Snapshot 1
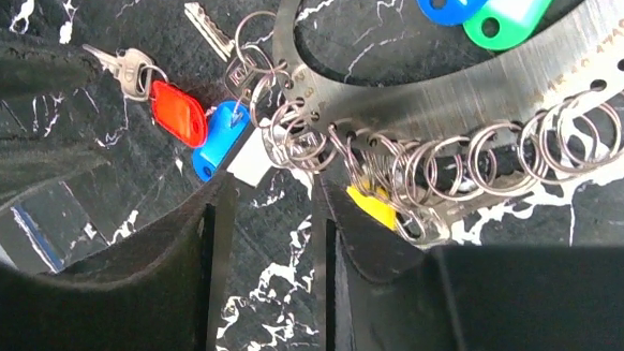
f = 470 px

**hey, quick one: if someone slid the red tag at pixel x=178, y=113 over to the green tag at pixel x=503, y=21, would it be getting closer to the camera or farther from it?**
Closer

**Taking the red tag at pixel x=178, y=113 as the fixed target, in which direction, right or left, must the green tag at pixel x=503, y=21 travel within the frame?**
Left

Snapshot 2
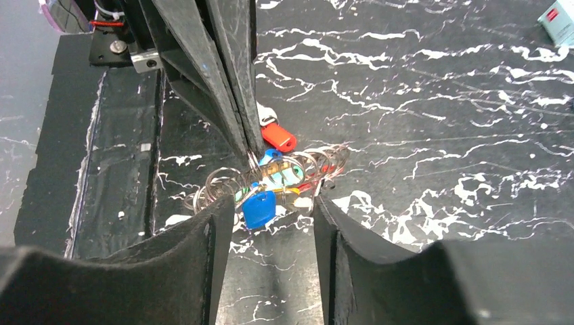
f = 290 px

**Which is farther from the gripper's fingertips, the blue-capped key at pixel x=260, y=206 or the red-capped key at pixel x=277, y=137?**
The red-capped key

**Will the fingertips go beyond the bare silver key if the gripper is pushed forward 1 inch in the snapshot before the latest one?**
No

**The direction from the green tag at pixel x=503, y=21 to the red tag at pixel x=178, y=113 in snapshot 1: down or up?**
Down

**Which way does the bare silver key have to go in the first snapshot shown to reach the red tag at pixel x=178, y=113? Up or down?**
Down

